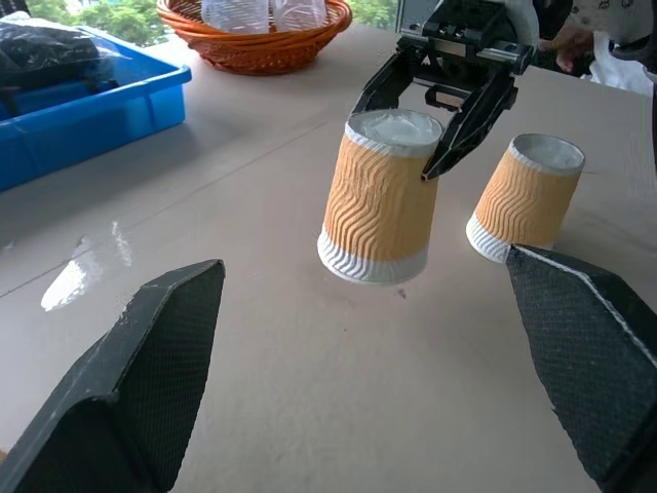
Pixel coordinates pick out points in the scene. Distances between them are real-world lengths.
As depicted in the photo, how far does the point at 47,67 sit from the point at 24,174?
105 mm

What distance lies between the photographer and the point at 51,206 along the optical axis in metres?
0.347

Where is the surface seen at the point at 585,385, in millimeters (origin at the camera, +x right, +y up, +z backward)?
(46, -25, -72)

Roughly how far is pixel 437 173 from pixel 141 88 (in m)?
0.320

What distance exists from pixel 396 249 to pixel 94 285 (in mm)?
209

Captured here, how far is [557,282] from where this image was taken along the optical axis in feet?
0.250

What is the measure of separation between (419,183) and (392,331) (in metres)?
0.096

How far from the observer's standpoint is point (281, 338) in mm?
252

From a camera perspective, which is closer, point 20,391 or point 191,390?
point 191,390

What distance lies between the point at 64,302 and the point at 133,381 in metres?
0.255

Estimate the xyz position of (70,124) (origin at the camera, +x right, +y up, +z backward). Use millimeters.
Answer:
(-239, 114, -371)

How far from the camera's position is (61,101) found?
0.383 meters

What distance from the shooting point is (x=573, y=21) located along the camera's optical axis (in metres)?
0.275

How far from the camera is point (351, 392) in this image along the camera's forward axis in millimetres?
226

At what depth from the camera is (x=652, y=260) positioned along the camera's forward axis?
1.038ft

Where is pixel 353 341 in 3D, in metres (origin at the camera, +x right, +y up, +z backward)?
(0.016, -0.059, -0.252)

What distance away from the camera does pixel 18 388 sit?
8.65 inches

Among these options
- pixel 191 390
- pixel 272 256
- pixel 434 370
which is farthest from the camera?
pixel 272 256

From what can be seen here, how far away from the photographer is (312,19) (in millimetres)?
582

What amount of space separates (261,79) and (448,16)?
1.259 ft

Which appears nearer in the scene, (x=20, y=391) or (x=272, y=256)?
(x=20, y=391)

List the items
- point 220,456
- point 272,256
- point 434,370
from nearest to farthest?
1. point 220,456
2. point 434,370
3. point 272,256

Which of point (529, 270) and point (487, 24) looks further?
point (487, 24)
